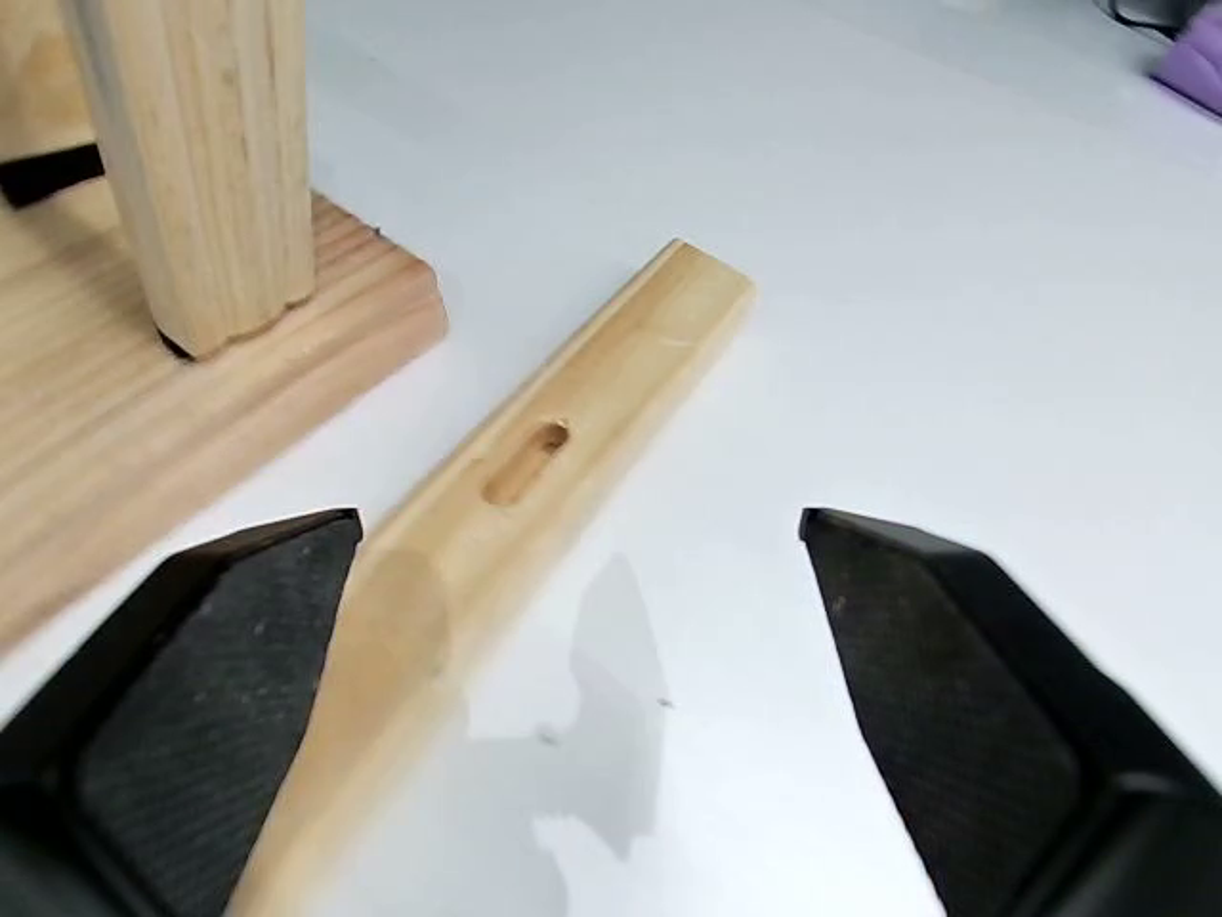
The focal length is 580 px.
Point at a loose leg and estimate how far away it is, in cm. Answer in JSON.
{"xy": [652, 342], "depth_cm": 18.5}
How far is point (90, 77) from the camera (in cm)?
11.2
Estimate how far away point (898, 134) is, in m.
0.311
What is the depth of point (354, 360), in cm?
17.7
